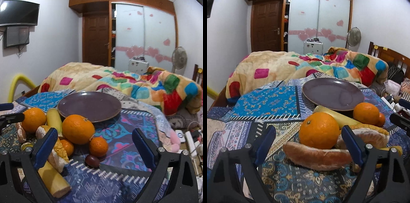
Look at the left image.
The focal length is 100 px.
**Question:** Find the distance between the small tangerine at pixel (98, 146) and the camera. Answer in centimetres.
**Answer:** 14.6 centimetres

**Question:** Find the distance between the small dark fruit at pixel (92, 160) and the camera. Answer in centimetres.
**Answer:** 13.6 centimetres

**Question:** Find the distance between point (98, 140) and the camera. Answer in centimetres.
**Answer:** 15.5 centimetres

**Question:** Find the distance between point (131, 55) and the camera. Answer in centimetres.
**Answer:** 181.0 centimetres

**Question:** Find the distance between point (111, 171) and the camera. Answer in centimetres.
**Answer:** 13.0 centimetres

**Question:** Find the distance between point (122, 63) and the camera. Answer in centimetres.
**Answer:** 193.3 centimetres

